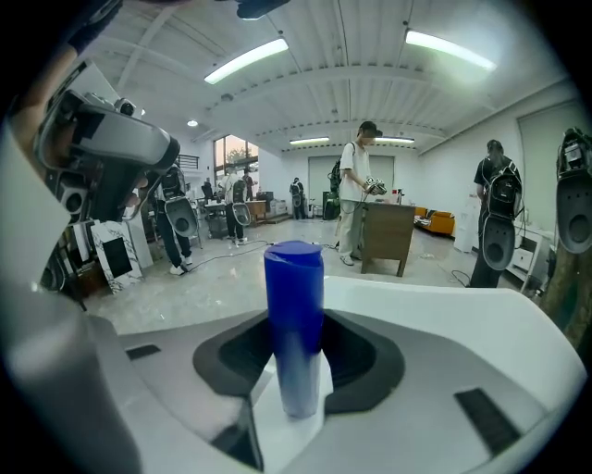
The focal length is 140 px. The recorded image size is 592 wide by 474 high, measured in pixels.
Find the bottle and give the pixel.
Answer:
(293, 305)

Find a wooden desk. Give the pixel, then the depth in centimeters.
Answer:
(387,236), 124.7 centimeters

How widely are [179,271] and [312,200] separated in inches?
191.35

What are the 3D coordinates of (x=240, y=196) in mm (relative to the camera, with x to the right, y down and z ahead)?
(-1117, -848, 2529)

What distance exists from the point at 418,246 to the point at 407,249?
1492 mm

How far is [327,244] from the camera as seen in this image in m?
2.423

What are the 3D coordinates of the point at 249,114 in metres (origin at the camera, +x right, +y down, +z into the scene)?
(-1.144, -2.982, 2.541)

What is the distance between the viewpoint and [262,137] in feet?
12.527

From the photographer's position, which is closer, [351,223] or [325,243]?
[351,223]

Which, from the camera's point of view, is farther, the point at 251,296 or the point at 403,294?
the point at 251,296

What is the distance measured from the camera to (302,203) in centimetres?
504.5

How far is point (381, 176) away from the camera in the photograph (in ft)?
14.709

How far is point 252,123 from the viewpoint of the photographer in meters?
3.001

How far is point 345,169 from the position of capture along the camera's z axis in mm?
1361

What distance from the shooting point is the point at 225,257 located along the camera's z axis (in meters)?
1.959

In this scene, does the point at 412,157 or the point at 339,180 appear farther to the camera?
the point at 412,157

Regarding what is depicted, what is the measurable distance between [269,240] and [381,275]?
2.078 m

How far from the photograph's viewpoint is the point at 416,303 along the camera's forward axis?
279 millimetres

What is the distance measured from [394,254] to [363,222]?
0.576m
